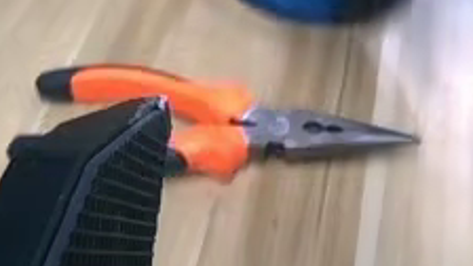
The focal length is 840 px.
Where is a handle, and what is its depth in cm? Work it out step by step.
Position in the image: (106, 83)
Opposite edges: (42, 75), (253, 106)
Size in pixels = sqrt((253 - 42)^2 + (106 - 75)^2) = 213 px
Actual size ≈ 9.1 cm
Distance = focal length * actual size / size in pixels = 840 * 9.1 / 213 = 35.9 cm
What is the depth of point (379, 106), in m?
0.378
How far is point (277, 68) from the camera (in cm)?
38.8
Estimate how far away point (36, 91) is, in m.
0.355
